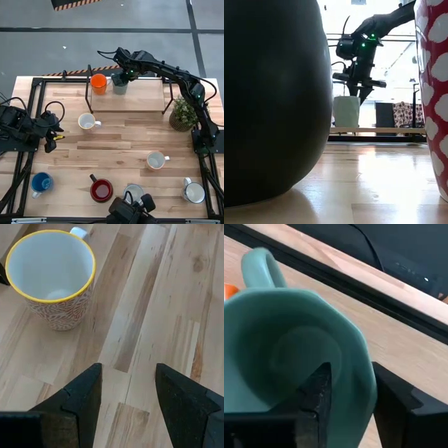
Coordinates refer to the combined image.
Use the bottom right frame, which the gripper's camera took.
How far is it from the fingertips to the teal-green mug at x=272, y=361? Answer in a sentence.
From the end effector fingertips to the teal-green mug at x=272, y=361 it is 69 millimetres.
